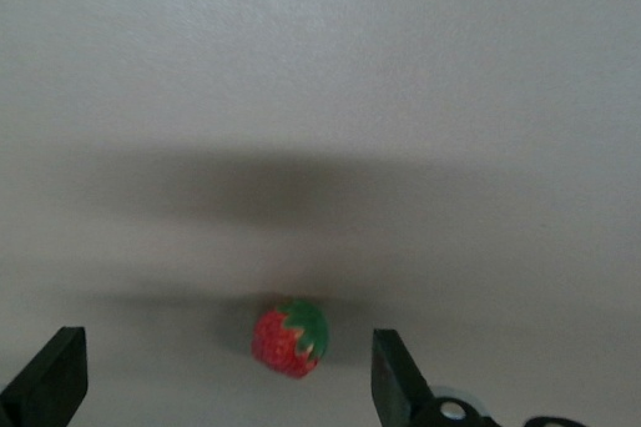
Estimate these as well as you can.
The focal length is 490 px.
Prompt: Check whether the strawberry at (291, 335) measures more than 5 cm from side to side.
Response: no

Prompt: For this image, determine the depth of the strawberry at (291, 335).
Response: Somewhere near 20.0 cm.

